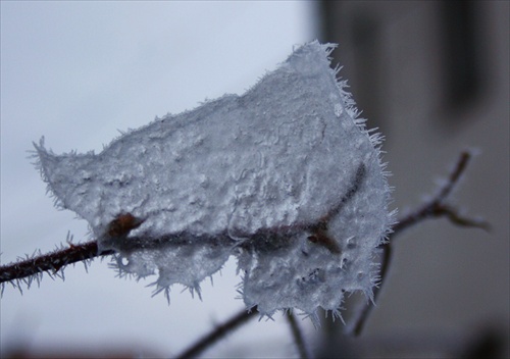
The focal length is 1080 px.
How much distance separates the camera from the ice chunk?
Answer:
~24.2 centimetres.
